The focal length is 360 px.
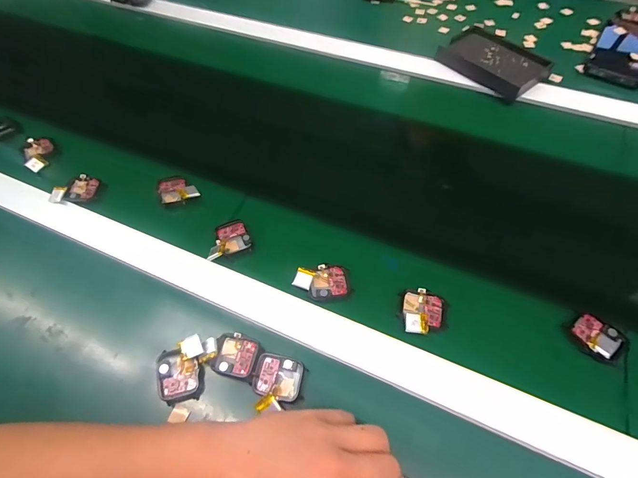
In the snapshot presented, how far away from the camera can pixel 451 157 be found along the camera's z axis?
3.476 feet

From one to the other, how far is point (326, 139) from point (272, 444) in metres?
0.89

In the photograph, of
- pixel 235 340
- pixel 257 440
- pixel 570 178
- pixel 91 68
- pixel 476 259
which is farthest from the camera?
pixel 476 259

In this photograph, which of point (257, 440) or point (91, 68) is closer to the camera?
point (257, 440)

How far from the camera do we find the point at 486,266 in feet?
3.43

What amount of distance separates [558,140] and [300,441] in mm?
986

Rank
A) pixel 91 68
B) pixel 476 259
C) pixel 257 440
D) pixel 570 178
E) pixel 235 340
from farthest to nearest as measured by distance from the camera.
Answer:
pixel 476 259 > pixel 570 178 > pixel 91 68 > pixel 235 340 > pixel 257 440

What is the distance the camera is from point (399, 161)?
1.09m

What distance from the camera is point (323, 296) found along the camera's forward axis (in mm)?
369

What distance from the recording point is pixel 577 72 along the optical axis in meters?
0.57

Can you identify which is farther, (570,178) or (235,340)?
(570,178)

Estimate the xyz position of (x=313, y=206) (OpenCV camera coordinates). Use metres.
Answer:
(-0.022, -0.096, 1.080)

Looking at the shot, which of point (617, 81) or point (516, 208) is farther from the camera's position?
point (516, 208)

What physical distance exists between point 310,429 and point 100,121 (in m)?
1.00

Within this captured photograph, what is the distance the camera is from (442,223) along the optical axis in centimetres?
108.9

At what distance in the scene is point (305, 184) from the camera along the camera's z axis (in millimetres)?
1047

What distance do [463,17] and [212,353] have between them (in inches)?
26.86

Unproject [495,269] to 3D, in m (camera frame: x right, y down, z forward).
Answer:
(0.470, 0.082, 1.034)

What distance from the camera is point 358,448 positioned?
248mm

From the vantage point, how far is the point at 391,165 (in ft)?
3.59

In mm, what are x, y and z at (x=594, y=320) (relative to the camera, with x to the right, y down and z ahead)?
(259, 78, 373)

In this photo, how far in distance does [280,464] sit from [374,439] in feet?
0.23

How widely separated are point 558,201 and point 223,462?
3.295 feet
